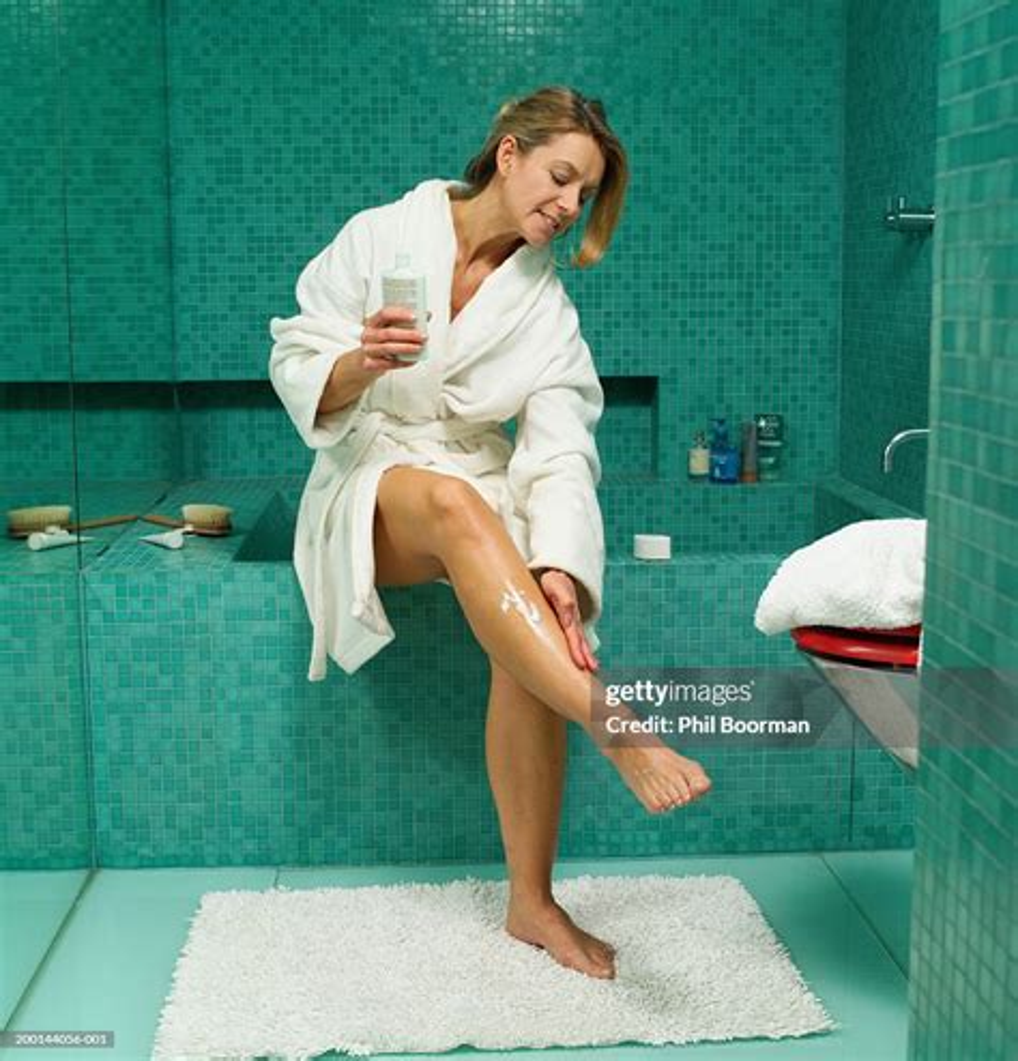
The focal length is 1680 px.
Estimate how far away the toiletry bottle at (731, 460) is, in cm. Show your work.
Edges: (731, 442), (729, 483)
Real span ≈ 10.2 cm
Span in the image = √((731 - 729)² + (483 - 442)²) = 41 px
Distance = focal length × real span / span in the image = 1680 × 10.2 / 41 = 418.0 cm
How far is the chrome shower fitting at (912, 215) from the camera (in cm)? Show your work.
Edges: (882, 216), (936, 216)
Real span ≈ 11.0 cm
Span in the image = 936 - 882 = 54 px
Distance = focal length × real span / span in the image = 1680 × 11.0 / 54 = 342.2 cm
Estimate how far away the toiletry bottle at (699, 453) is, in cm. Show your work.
Edges: (699, 432), (699, 480)
Real span ≈ 12.1 cm
Span in the image = 480 - 432 = 48 px
Distance = focal length × real span / span in the image = 1680 × 12.1 / 48 = 423.5 cm
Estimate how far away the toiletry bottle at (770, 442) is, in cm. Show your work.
Edges: (769, 413), (772, 479)
Real span ≈ 16.5 cm
Span in the image = √((772 - 769)² + (479 - 413)²) = 66 px
Distance = focal length × real span / span in the image = 1680 × 16.5 / 66 = 420.0 cm
